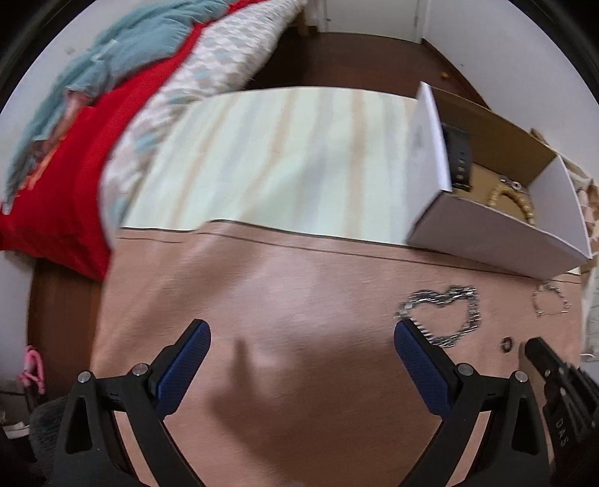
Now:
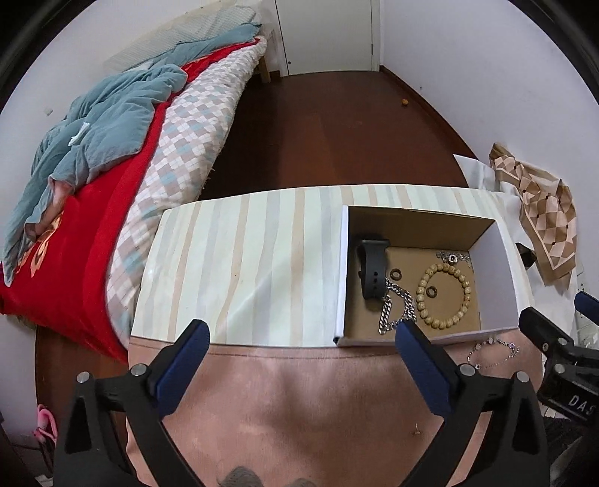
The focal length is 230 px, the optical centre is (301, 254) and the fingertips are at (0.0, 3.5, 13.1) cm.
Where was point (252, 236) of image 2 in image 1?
[301, 118]
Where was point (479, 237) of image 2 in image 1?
[540, 172]
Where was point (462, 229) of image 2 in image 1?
[528, 156]
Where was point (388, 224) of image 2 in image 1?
[467, 120]
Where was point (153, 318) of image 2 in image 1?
[157, 201]
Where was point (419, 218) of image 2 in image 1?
[495, 125]
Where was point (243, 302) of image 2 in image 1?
[285, 174]
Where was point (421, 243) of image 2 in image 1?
[489, 161]
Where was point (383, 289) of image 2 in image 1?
[469, 173]
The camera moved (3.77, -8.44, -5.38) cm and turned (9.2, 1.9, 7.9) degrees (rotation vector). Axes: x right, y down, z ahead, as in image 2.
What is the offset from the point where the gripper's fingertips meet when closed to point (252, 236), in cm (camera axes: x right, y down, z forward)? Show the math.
In image 1: (301, 118)
Lens distortion: too large to triangulate
Depth by eye: about 28.8 cm
Right of the camera = (x - centre x) * depth / focal length = (252 - 301) * 28.8 / 230 = -6.1 cm
Down from the camera = (y - centre y) * depth / focal length = (236 - 254) * 28.8 / 230 = -2.3 cm
Offset = (right, down, depth) - fingertips = (-6.1, -2.3, 28.8) - (0.0, 3.5, 13.1) = (-6.1, -5.8, 15.7) cm
Between the fingers? no
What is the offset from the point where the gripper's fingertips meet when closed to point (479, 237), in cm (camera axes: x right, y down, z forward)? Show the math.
In image 1: (540, 172)
Lens distortion: too large to triangulate
Depth by eye: about 21.3 cm
Right of the camera: about 21.2 cm
Down from the camera: about -2.0 cm
Offset = (right, down, depth) - fingertips = (21.2, -2.0, 21.3) - (0.0, 3.5, 13.1) = (21.2, -5.5, 8.2) cm
Between the fingers? no
